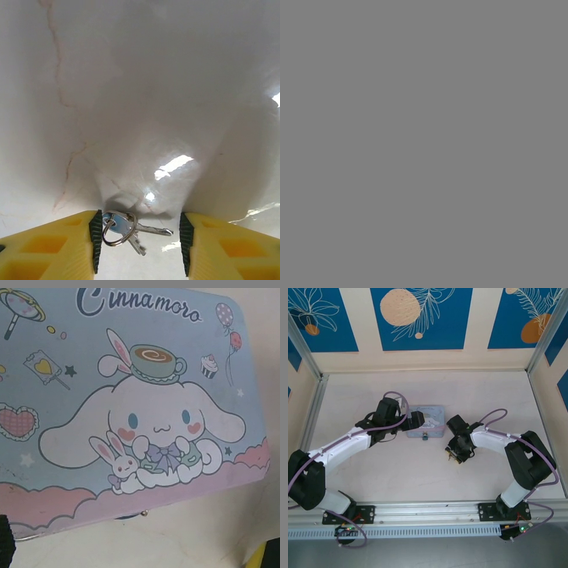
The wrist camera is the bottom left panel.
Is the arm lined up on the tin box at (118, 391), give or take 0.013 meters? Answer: No.
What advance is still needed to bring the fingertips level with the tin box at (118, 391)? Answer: 9.1 centimeters.
